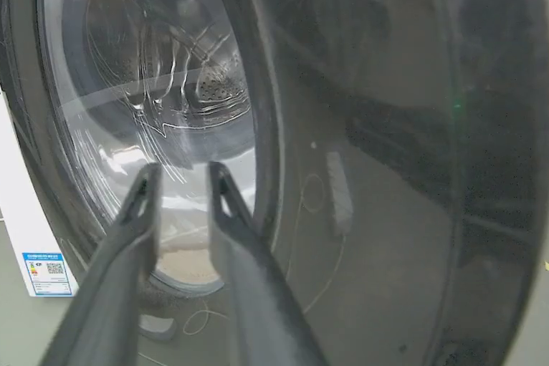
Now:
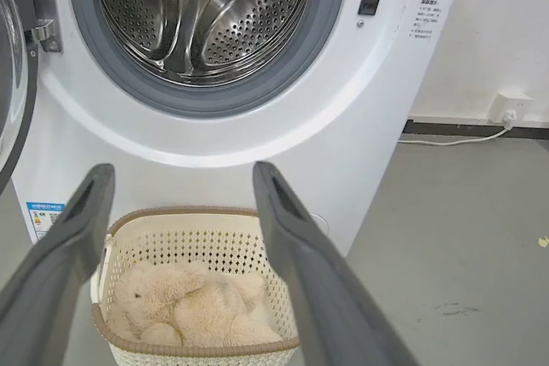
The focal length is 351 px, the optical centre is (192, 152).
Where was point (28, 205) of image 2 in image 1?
[24, 255]
